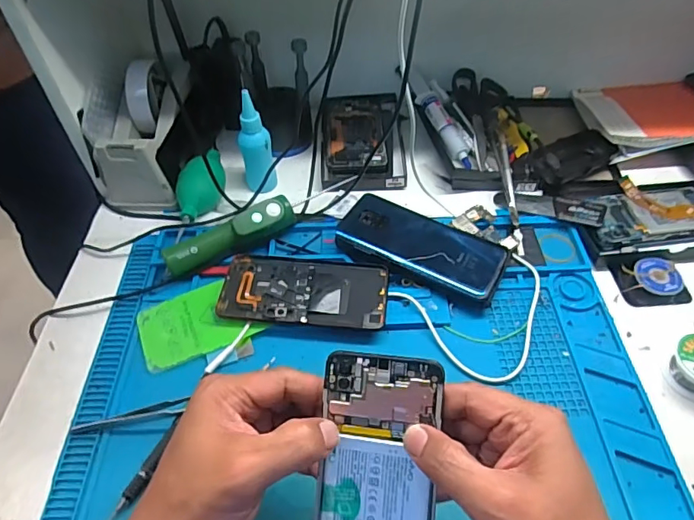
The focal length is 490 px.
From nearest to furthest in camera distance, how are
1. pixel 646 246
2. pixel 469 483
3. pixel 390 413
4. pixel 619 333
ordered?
1. pixel 469 483
2. pixel 390 413
3. pixel 619 333
4. pixel 646 246

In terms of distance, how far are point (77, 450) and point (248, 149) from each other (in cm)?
33.0

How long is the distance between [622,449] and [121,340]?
1.438 ft

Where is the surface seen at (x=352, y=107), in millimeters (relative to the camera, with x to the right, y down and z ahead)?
(8, -209, 678)

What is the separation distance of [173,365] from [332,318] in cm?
14.7

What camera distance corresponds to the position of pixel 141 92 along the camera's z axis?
573 mm

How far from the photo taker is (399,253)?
0.482 m

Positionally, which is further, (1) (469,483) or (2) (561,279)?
(2) (561,279)

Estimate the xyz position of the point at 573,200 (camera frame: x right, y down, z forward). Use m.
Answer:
(0.253, -0.067, 0.546)

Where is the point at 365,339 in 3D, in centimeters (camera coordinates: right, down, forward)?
(1.7, 7.3, 45.6)

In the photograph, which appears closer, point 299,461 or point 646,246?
point 299,461

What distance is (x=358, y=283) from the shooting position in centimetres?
48.1

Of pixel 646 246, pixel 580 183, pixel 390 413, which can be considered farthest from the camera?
pixel 580 183

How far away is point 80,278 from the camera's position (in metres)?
0.510

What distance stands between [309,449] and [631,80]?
686mm

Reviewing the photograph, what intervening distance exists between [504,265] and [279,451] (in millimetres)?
308

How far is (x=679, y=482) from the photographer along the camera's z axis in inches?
14.52

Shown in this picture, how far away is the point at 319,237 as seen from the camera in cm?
54.2

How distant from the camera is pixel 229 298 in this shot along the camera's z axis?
0.472 m

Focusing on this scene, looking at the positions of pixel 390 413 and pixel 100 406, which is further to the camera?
pixel 100 406

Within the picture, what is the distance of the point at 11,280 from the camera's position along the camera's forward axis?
1473 millimetres

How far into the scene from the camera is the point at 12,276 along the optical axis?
148.1cm

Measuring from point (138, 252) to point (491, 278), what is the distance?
1.203ft
